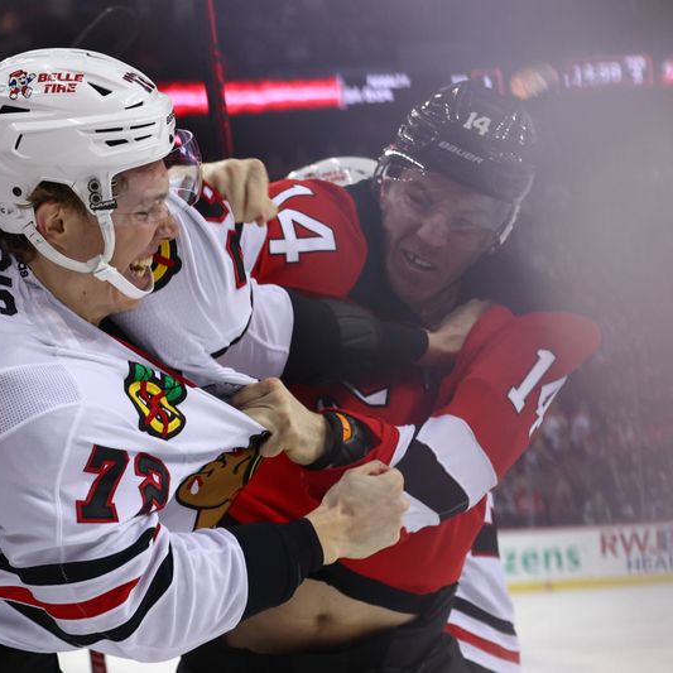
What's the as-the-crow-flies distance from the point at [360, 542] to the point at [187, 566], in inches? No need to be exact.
Roughly 12in in a straight line.
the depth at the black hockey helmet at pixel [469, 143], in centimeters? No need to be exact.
256cm, roughly.
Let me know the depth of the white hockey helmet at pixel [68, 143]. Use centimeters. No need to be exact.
Its depth is about 222cm.
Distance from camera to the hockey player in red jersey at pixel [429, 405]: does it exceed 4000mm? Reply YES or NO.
NO
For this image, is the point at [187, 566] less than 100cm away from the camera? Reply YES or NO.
NO
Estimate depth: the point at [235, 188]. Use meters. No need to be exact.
2.61m or so.
